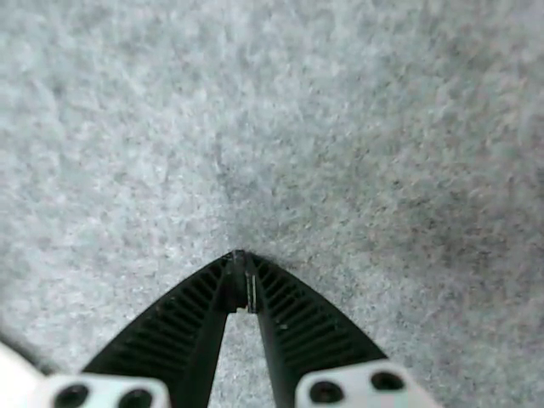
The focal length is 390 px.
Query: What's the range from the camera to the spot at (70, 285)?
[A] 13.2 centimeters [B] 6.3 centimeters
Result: A
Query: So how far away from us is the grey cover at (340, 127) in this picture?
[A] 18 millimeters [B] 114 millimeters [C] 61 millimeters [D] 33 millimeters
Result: B
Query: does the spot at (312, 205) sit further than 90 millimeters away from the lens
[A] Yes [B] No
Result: A
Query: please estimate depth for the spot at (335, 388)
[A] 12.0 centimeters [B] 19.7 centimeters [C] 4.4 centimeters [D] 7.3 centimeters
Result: D
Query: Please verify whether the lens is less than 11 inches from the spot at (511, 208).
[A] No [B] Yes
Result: B
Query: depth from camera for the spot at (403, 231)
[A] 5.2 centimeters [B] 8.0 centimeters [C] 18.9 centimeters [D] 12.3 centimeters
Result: D
